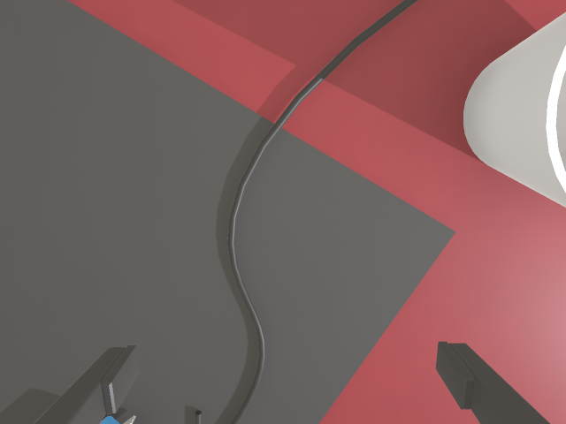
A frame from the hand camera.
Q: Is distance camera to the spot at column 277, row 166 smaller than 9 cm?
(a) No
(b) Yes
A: a
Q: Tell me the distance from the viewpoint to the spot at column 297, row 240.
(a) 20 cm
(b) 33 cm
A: a
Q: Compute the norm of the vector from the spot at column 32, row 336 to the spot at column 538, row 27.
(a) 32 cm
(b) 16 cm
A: a
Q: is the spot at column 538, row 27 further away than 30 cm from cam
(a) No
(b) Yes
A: a
